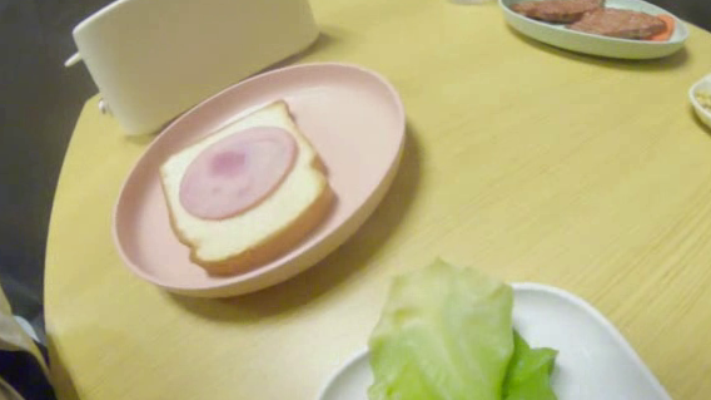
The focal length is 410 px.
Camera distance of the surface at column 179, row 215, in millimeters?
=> 241 mm.
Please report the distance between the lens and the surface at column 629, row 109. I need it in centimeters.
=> 25.1 cm.
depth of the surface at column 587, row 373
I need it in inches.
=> 5.4 in.
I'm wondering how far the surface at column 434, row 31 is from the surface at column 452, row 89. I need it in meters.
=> 0.141 m.
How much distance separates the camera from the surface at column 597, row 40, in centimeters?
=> 27.8 cm.
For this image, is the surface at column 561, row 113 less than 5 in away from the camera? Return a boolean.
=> False
